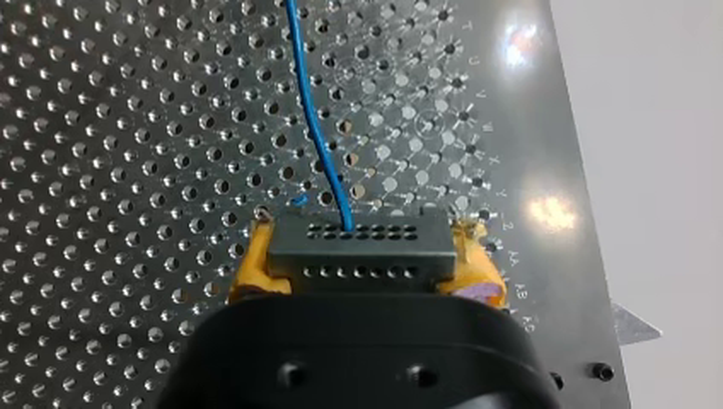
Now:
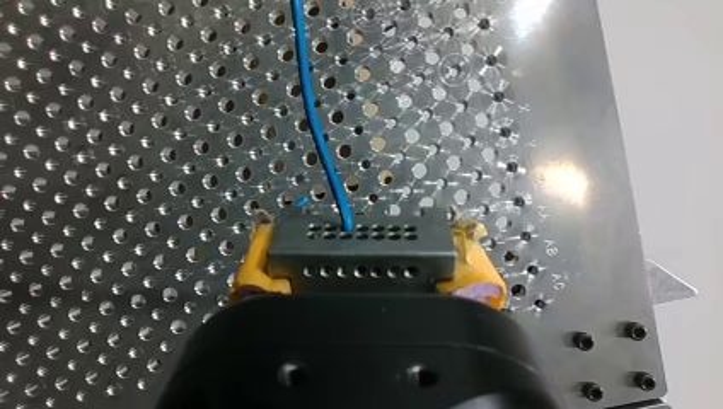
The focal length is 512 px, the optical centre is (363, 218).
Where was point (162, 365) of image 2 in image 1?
[146, 404]
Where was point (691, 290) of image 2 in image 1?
[656, 331]
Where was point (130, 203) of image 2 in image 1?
[119, 245]
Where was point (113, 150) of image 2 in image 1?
[104, 194]
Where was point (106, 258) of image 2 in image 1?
[94, 298]
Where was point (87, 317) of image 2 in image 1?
[74, 356]
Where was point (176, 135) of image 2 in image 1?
[165, 181]
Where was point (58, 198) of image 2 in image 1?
[50, 240]
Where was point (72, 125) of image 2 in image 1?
[65, 170]
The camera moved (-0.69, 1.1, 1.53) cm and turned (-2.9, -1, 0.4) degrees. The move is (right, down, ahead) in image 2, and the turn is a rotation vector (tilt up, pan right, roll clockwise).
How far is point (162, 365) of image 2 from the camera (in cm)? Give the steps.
Same point in image 1: (146, 404)
Lens distortion: small
With the camera's turn undone = (146, 404) rotated by (2.9, 1, -0.4) degrees = (161, 375)
Disparity in y = 375 - 365 = 10 px
Pixels from centre = 375 - 218 = 157 px
Depth = (focal length × move down - pixels from centre × move ahead) / disparity = (512 × 1.1 - 157 × 1.53) / 10 = (563.2 - 240.21) / 10 = 322.99 / 10 = 32.3 cm
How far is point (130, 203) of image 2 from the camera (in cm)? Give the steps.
Same point in image 1: (119, 245)
Lens distortion: small
With the camera's turn undone = (119, 245) rotated by (2.9, 1, -0.4) degrees = (130, 221)
Disparity in y = 221 - 203 = 18 px
Pixels from centre = 221 - 218 = 3 px
Depth = (focal length × move down - pixels from centre × move ahead) / disparity = (512 × 1.1 - 3 × 1.53) / 18 = (563.2 - 4.59) / 18 = 558.61 / 18 = 31.0 cm
